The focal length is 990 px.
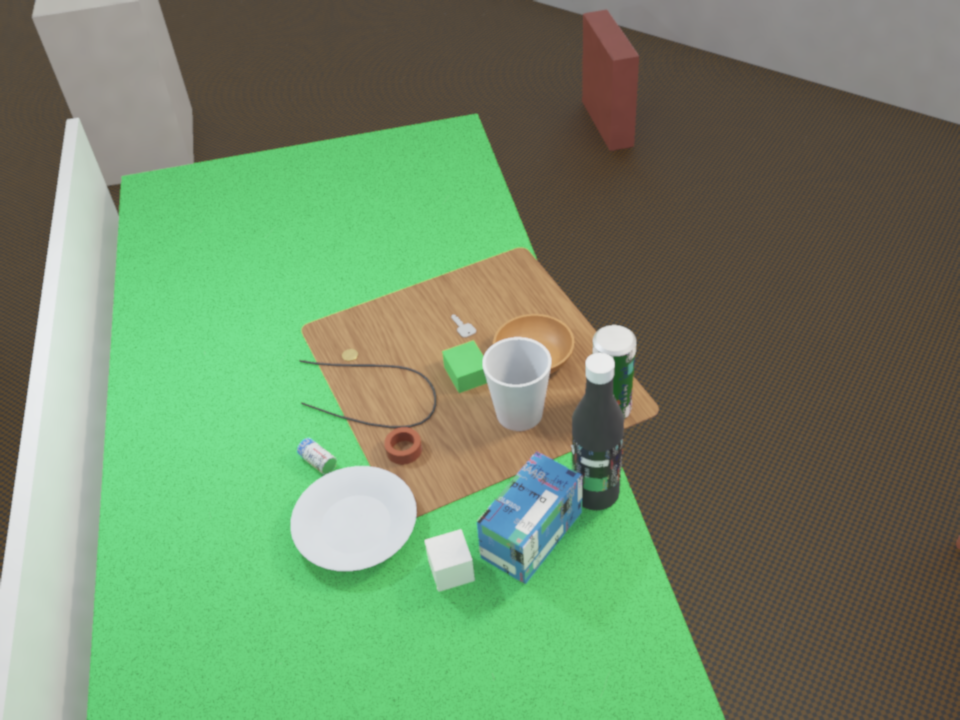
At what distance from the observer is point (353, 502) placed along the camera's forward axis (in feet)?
4.065

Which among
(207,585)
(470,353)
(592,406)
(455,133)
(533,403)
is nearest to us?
(592,406)

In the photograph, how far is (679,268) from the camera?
274.5 cm

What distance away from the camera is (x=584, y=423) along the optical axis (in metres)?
1.115

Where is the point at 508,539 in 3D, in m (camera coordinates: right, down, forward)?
(0.032, 0.201, 1.104)

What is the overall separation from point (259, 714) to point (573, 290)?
1.814 metres

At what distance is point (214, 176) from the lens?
1769 millimetres

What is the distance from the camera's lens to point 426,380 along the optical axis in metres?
1.379

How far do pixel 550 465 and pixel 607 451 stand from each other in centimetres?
7.6

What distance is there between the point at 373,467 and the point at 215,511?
8.16 inches

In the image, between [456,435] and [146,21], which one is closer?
[456,435]

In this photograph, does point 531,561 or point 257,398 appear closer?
point 531,561

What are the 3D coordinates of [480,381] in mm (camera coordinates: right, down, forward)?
(1, 30, 1363)

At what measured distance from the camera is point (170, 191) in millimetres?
1745

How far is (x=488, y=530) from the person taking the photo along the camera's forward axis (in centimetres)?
111.9

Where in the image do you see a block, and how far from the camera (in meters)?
(465, 366), 1.353 meters

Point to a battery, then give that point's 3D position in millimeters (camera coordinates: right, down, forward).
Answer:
(317, 456), at (-209, 124, 1271)

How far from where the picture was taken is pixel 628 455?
2300 mm

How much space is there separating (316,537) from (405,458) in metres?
0.153
